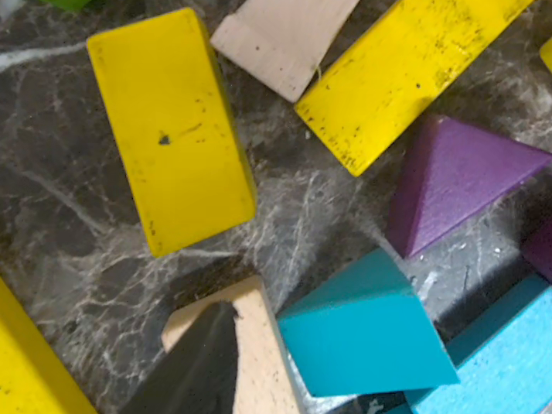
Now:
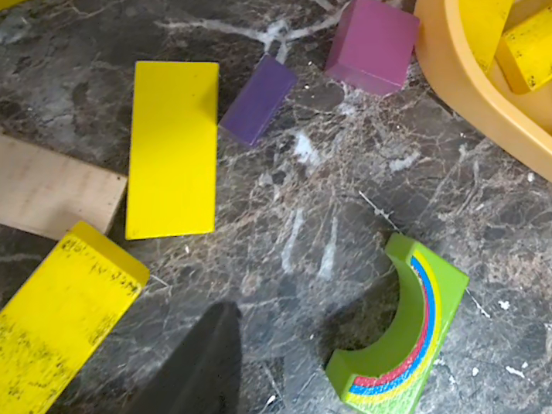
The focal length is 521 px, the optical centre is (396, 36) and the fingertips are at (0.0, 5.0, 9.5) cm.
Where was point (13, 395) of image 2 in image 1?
[438, 49]
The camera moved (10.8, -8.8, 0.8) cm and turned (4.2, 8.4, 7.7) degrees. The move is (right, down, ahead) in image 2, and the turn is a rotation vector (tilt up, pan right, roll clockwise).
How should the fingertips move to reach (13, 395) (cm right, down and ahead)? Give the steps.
In image 1: (438, 49)
Lens distortion: small
Without the rotation = (438, 49) rotated by (-4.2, -8.4, -7.7) degrees = (366, 87)
Disparity in x = 366 - 13 = 353 px
Pixels from centre = 366 - 396 = -30 px
Depth = (focal length · move right - pixels from centre · move ahead) / disparity = (521 · 10.8 - (-30) · 0.8) / 353 = (5626.8 - (-24)) / 353 = 5650.8 / 353 = 16.0 cm
Right of the camera ≈ -11.8 cm
Down from the camera ≈ 10.4 cm
Offset = (right, down, depth) - fingertips = (-11.8, 10.4, 16.0) - (0.0, 5.0, 9.5) = (-11.8, 5.4, 6.5) cm
Between the fingers? no
